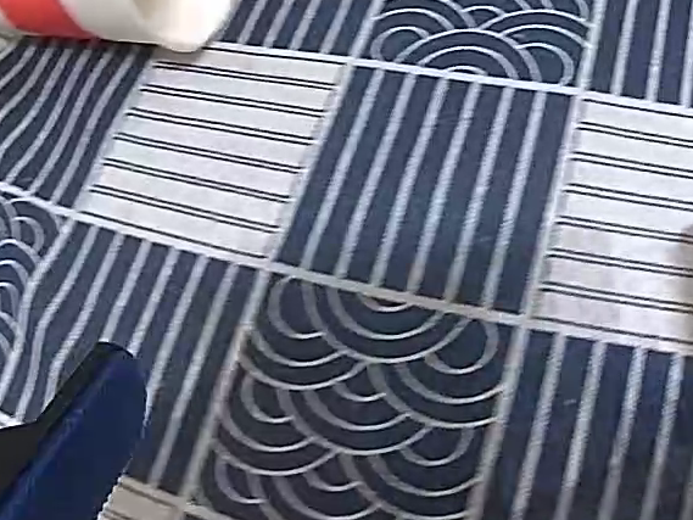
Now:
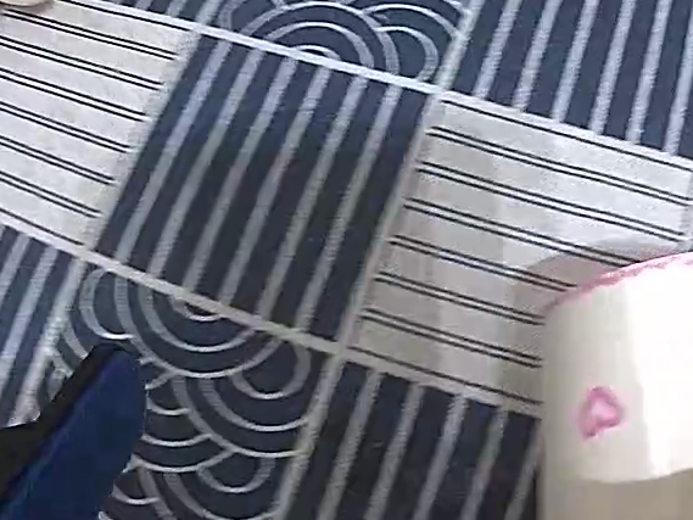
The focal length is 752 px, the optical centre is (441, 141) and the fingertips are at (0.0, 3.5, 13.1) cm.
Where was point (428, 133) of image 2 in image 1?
[576, 128]
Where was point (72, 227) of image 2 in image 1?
[251, 243]
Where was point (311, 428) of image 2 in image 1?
[505, 395]
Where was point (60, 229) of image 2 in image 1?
[239, 247]
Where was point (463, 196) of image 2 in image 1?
[616, 177]
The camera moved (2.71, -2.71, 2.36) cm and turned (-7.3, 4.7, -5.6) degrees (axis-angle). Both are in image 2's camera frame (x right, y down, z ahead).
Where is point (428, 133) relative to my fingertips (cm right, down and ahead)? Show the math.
Match in image 1: (576, 128)
Lens distortion: small
Corrected for the turn = (576, 128) rotated by (7.3, -4.7, 5.6) degrees = (519, 43)
Parallax in x = 519 - 428 = 91 px
Pixels from centre = 519 - 441 = 78 px
Depth = (focal length · move right - pixels from centre · move ahead) / parallax = (752 · 2.71 - 78 · 2.36) / 91 = (2037.92 - 184.08) / 91 = 1853.84 / 91 = 20.4 cm
Right of the camera = (x - centre x) · depth / focal length = (428 - 441) · 20.4 / 752 = -0.4 cm
Down from the camera = (y - centre y) · depth / focal length = (133 - 141) · 20.4 / 752 = -0.2 cm
From the fingertips = (right, down, depth) - fingertips = (-0.4, -0.2, 20.4) - (0.0, 3.5, 13.1) = (-0.4, -3.7, 7.3) cm
If I closed now, would that point be between the fingertips? no
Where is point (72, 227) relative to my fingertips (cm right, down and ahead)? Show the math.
Match in image 1: (251, 243)
Lens distortion: too large to triangulate
Depth by eye ≈ 18.9 cm
Right of the camera ≈ -10.2 cm
Down from the camera ≈ 2.4 cm
From the fingertips = (right, down, depth) - fingertips = (-10.2, 2.4, 18.9) - (0.0, 3.5, 13.1) = (-10.2, -1.1, 5.8) cm
If I closed now, would that point be between the fingertips? no
